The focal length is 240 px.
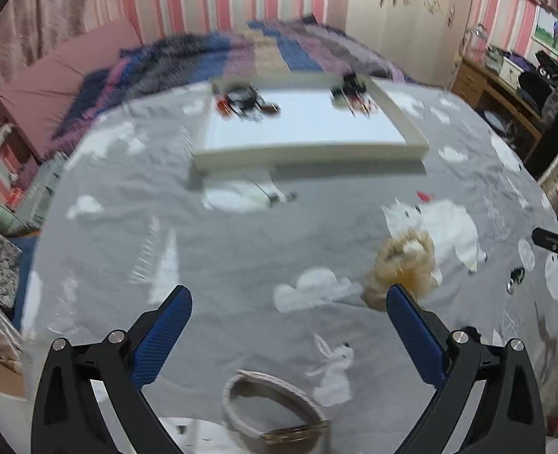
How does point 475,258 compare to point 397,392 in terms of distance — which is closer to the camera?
point 397,392

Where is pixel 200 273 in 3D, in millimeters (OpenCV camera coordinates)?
(-76, 45, 219)

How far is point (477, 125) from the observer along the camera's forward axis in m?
0.409

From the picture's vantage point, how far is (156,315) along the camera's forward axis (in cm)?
8.1

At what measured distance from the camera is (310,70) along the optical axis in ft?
3.120

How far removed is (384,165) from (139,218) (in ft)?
1.076

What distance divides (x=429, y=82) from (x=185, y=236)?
10.696 feet

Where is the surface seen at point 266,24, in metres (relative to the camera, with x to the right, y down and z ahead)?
(-0.153, -2.051, 1.760)

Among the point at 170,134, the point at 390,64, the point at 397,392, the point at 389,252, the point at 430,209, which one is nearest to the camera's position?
the point at 397,392

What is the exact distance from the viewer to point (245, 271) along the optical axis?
0.220 metres

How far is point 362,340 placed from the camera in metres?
0.184

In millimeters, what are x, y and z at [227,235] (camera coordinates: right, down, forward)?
(-53, 9, 241)

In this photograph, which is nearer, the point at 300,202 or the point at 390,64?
the point at 300,202

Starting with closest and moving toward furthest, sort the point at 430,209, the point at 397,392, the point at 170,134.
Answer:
the point at 397,392, the point at 430,209, the point at 170,134

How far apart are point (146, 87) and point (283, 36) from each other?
1.137 m

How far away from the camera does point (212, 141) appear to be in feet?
1.063

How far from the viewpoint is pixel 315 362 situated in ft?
0.577

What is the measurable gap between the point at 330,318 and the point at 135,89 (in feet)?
4.583

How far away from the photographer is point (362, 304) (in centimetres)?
20.2

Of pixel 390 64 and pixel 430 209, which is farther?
pixel 390 64

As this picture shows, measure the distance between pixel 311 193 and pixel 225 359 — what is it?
0.197 metres

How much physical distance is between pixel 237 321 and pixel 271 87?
41.4 cm

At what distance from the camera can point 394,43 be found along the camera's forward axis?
68.17 inches
